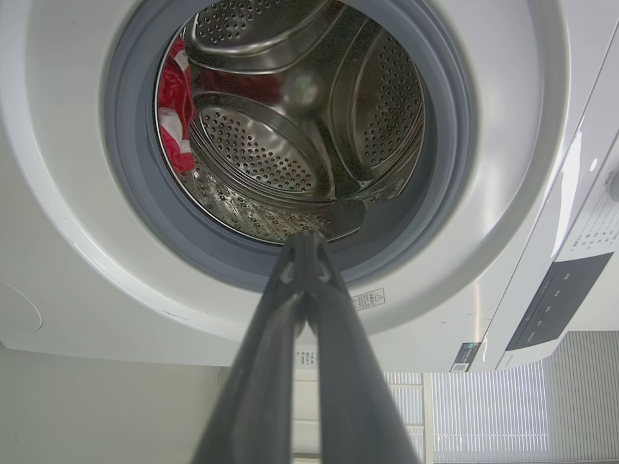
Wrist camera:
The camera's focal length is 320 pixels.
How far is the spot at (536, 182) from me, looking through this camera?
28.8 cm
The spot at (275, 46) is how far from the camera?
58.4 cm
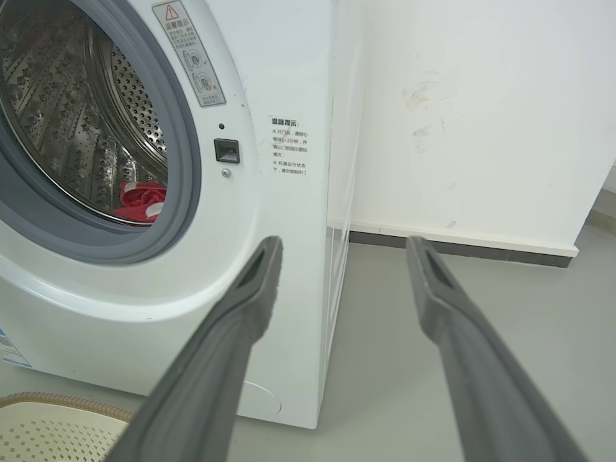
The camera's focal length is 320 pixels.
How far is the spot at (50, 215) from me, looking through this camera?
45.2 cm
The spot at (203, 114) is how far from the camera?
29.1 cm
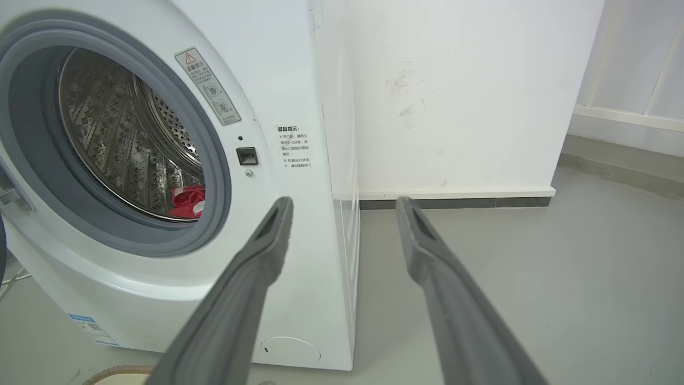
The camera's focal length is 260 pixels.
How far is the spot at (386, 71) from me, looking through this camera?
77.9 cm
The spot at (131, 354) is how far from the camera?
59.1 cm
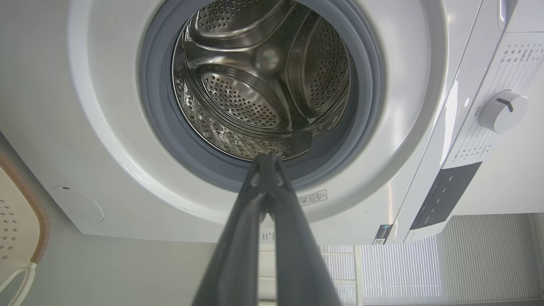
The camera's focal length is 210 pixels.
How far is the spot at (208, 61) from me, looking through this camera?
65.0 cm
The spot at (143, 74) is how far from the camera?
28.8 cm
